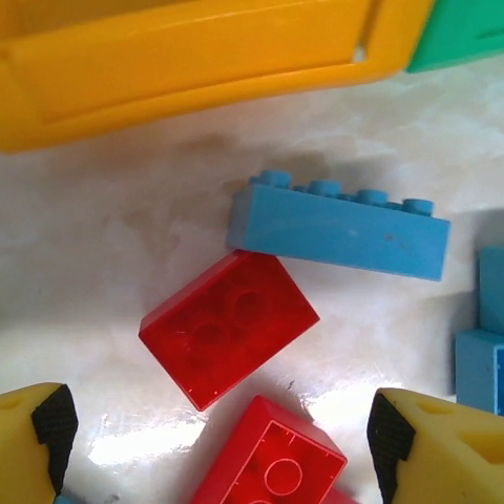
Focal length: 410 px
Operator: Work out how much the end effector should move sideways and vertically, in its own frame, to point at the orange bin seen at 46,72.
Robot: left by 4.1 cm, then up by 6.8 cm
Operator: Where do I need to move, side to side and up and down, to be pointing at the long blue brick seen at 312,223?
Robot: right by 2.6 cm, then up by 2.8 cm
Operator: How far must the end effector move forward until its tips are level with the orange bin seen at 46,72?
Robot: 3.5 cm
